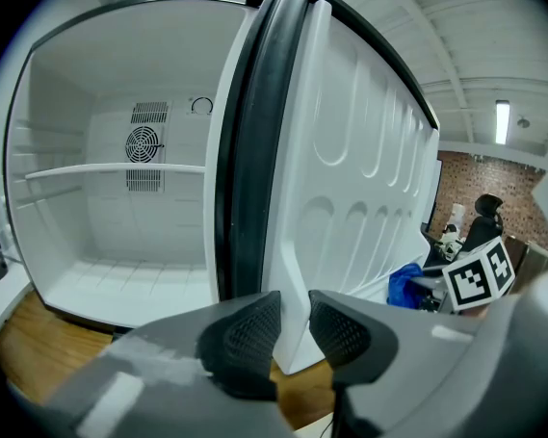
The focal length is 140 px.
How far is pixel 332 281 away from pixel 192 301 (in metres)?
0.226

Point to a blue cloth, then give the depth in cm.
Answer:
(405, 284), 18.6 cm

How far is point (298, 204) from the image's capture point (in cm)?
9.7

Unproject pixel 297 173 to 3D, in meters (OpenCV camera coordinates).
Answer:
(0.014, -0.029, 0.089)

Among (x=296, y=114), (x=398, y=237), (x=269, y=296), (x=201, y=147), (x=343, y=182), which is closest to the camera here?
(x=296, y=114)

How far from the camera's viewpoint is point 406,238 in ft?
0.786

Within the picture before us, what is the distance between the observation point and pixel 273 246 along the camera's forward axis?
11.0 cm

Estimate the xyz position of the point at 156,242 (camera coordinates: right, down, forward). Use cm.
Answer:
(-29.0, 5.6, 31.2)

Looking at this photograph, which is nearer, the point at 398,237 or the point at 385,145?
the point at 385,145

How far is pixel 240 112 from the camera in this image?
0.078 metres

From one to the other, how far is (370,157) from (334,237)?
0.325 feet

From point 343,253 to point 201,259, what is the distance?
32.6 cm

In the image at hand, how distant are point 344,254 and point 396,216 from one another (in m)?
0.130

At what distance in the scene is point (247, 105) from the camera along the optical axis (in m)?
0.074

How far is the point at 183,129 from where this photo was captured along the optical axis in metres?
0.260

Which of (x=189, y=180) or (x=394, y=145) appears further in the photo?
(x=189, y=180)

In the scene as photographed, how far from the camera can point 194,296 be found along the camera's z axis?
0.735 feet

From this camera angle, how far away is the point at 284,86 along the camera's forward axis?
0.073m
